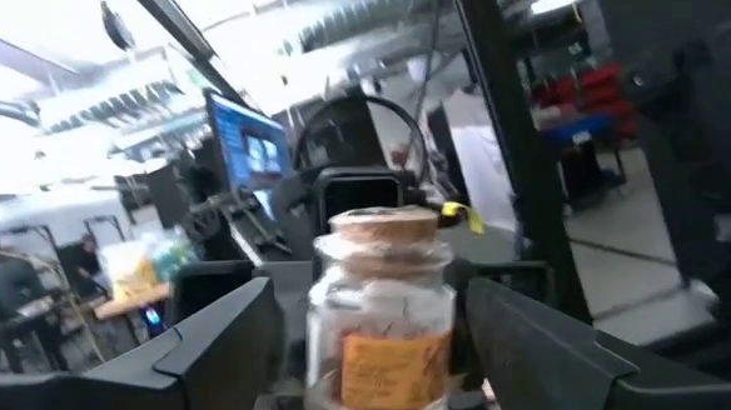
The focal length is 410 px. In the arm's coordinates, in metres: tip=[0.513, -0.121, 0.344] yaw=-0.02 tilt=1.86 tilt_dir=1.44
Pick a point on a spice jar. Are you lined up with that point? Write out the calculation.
Spice jar: pixel (379, 316)
Where the gripper would land if lowered vertically: (372, 299)
Gap right in the image ≈ 0.000 m
Gap up in the image ≈ -0.016 m
Image right, in the arm's axes = (cos(yaw), sin(yaw)) = (cos(-0.02), sin(-0.02)) = (1.000, -0.020)
Image up, in the arm's axes = (-sin(yaw), cos(yaw)) = (0.020, 1.000)
Move = gap right × image right + gap up × image up = 0.000 × (1.000, -0.020) + (-0.016) × (0.020, 1.000) = (0.000, -0.016) m
Target = tip + move = (0.513, -0.121) + (0.000, -0.016) = (0.513, -0.137) m
Length of the move = √(0.000² + (-0.016)²) = 0.016 m
Lined up (within 0.02 m)? 0.016 < 0.02, so yes
